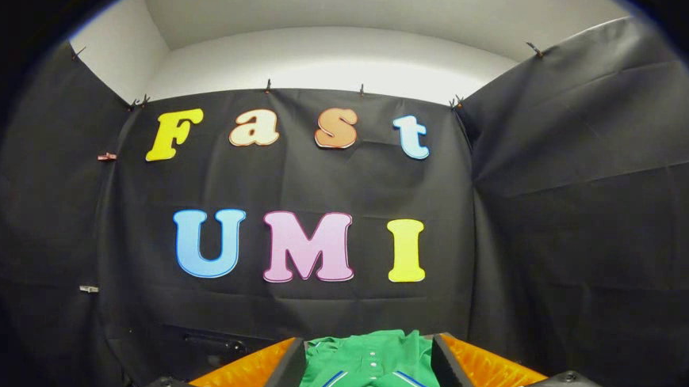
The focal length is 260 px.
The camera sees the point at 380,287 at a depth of 0.97 meters.
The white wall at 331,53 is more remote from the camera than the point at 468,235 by 0.50 meters.
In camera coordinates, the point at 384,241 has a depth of 1.05 meters.
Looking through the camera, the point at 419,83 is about 1.50 meters away.
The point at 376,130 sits 1.25 meters from the camera.
